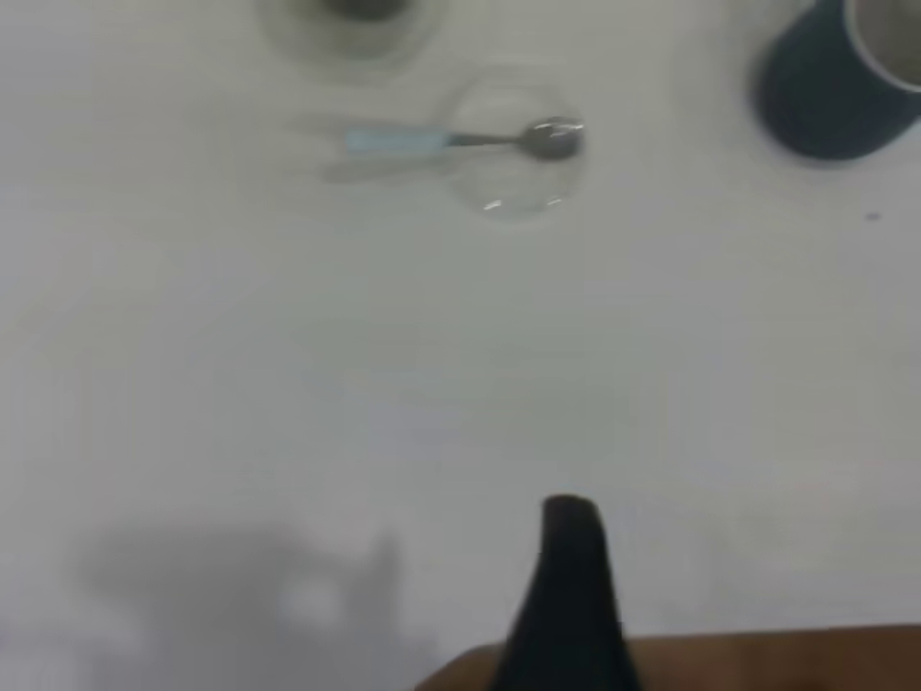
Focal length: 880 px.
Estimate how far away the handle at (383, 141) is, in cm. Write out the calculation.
True span ≈ 5.8 cm
Edges: (346, 141), (449, 141)
Span in pixels = 449 - 346 = 103 px
Depth = focal length · true span / span in pixels = 880 · 5.8 / 103 = 49.6 cm
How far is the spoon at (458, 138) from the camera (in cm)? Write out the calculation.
True span ≈ 13.6 cm
Edges: (346, 138), (583, 138)
Span in pixels = 583 - 346 = 237 px
Depth = focal length · true span / span in pixels = 880 · 13.6 / 237 = 50.5 cm
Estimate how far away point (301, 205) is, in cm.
46.9
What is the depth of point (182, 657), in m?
0.41
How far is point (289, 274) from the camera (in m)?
0.46
